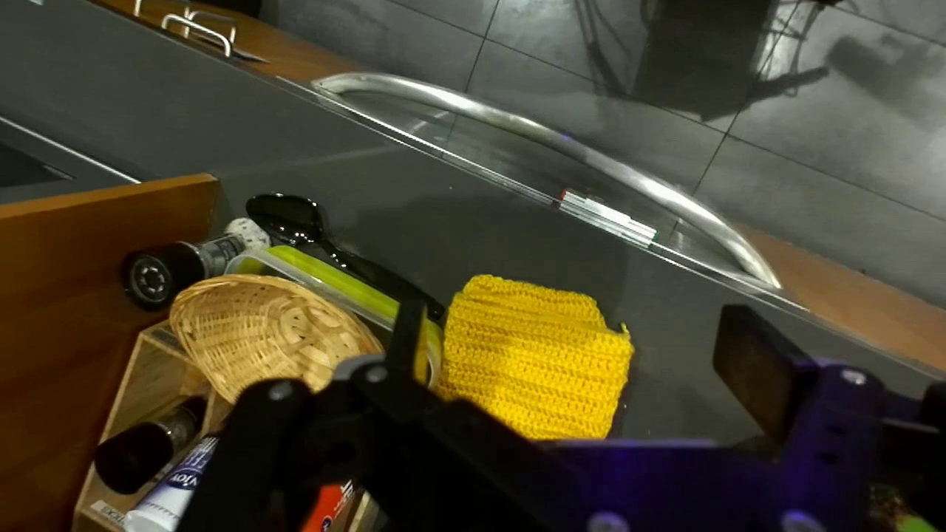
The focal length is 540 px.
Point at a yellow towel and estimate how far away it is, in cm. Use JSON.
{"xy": [536, 360], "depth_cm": 50.0}
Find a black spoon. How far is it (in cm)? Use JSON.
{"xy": [287, 215], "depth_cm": 55.7}
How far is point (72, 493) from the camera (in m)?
0.608
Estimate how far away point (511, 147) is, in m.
0.563
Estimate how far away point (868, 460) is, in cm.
8.4
